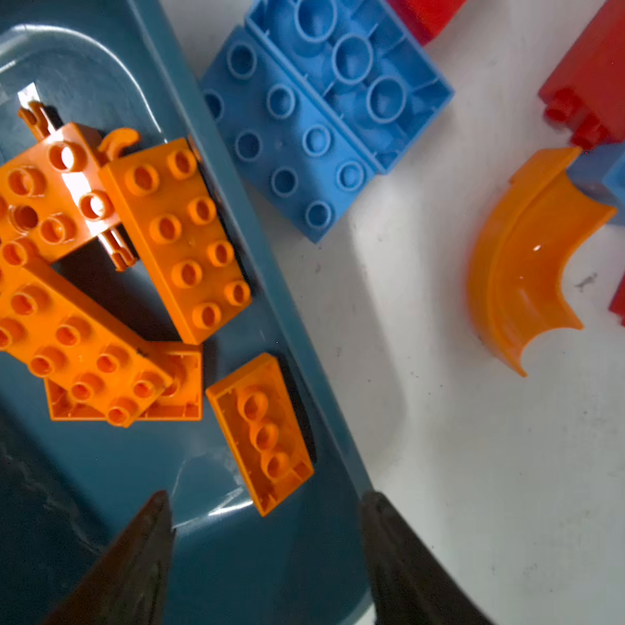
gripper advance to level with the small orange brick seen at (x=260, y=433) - 44mm
